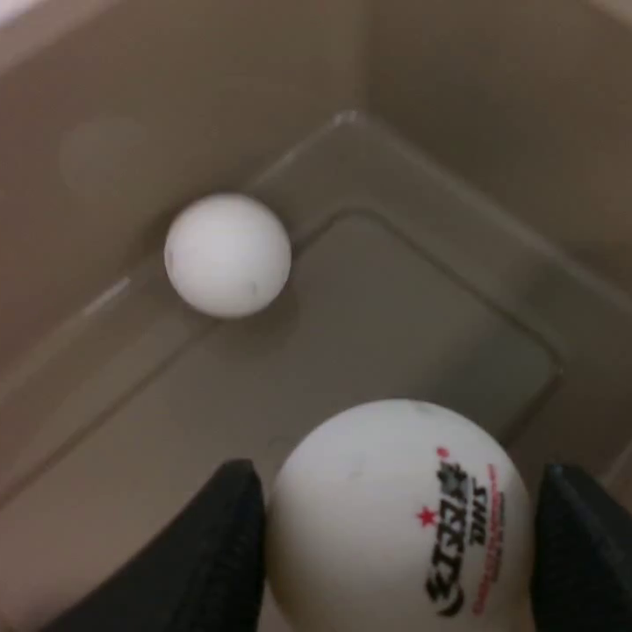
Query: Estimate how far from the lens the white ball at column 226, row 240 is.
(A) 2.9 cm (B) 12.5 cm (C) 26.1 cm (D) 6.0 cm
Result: C
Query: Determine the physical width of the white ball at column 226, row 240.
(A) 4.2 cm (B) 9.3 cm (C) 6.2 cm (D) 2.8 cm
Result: A
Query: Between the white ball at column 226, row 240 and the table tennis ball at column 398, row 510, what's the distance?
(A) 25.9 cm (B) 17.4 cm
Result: B
